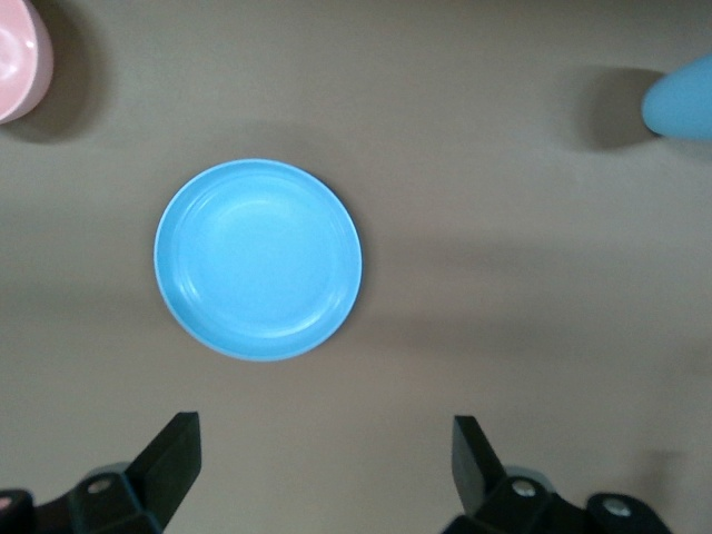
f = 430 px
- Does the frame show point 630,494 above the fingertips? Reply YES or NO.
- NO.
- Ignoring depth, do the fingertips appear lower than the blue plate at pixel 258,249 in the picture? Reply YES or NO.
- YES.
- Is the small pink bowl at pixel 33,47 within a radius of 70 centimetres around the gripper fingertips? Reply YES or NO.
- YES.
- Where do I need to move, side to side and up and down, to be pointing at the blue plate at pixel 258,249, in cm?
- 8.6 centimetres left, 4.8 centimetres up.
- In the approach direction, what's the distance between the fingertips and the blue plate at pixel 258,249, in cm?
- About 27.2 centimetres.
